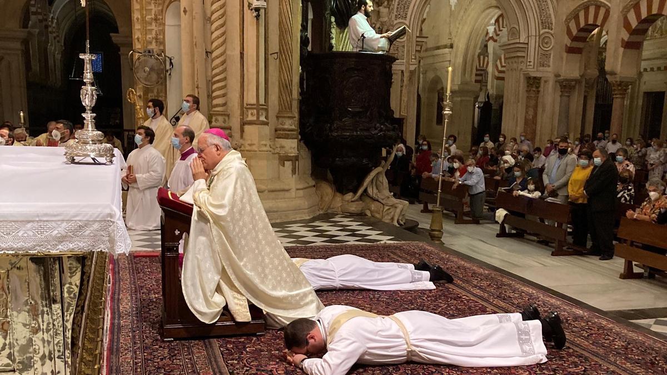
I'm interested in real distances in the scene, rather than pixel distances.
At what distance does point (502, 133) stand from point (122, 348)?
15.7 metres

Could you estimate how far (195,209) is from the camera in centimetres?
359

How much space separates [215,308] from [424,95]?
20.2 metres

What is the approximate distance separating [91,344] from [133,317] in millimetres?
2220

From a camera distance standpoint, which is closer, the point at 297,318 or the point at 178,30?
the point at 297,318

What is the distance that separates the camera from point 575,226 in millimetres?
7895

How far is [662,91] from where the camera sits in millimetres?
19172

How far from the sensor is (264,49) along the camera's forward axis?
8305 mm

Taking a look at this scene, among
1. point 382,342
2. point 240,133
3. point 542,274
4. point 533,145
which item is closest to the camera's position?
point 382,342

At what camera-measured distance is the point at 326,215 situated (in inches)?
355

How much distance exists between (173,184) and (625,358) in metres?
5.26

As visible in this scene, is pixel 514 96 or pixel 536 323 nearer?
pixel 536 323

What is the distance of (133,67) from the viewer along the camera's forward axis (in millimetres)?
9242

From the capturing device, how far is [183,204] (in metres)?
3.66

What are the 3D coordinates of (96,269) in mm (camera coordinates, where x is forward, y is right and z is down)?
(2648, -1166, 404)

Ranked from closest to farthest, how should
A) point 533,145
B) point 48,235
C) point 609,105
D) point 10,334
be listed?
point 48,235, point 10,334, point 533,145, point 609,105

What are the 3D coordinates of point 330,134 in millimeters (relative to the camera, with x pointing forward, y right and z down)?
(8727, -41, -855)

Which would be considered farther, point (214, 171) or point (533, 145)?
point (533, 145)

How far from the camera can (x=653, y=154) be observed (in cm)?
1299

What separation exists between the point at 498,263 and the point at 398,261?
1.68m

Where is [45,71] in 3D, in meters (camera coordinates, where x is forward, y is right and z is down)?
(16.77, -8.95, -3.60)

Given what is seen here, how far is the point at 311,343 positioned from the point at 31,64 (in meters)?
15.6

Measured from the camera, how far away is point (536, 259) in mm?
7316
